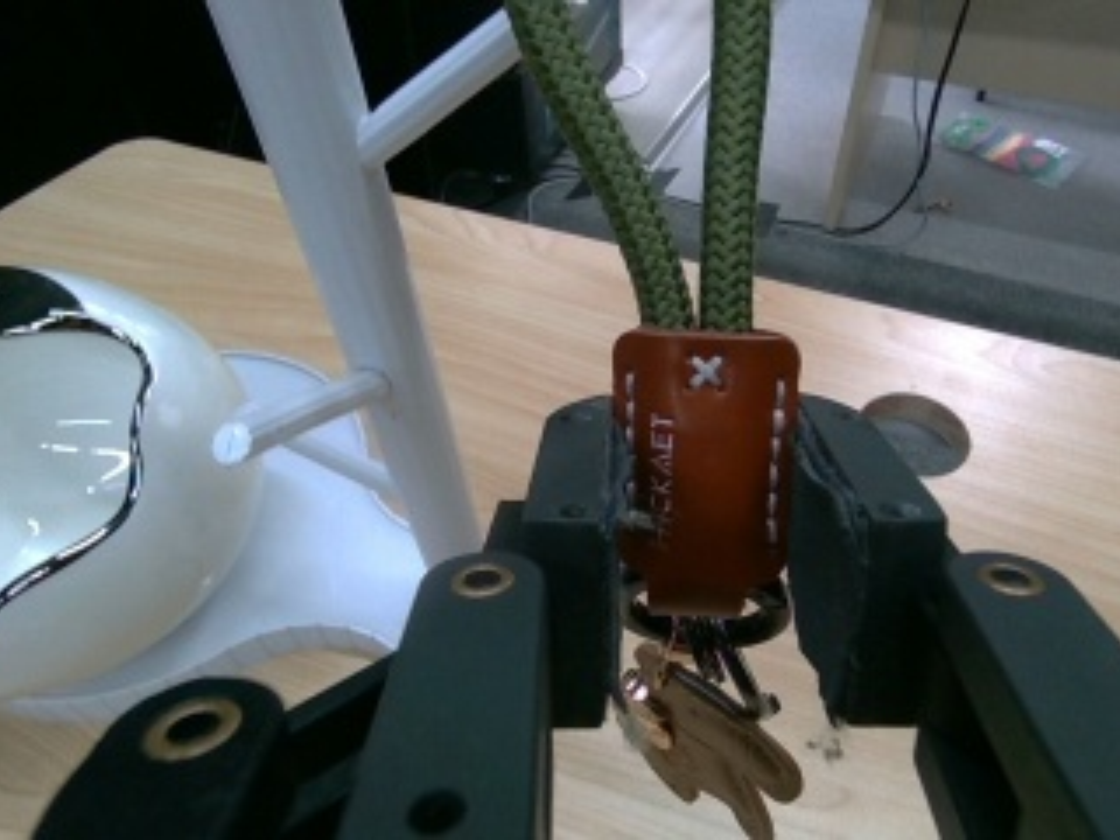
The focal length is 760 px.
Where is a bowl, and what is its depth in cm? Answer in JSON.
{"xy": [75, 516], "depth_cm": 28.7}
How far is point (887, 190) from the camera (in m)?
1.532
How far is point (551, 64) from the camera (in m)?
0.087
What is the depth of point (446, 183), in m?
1.631
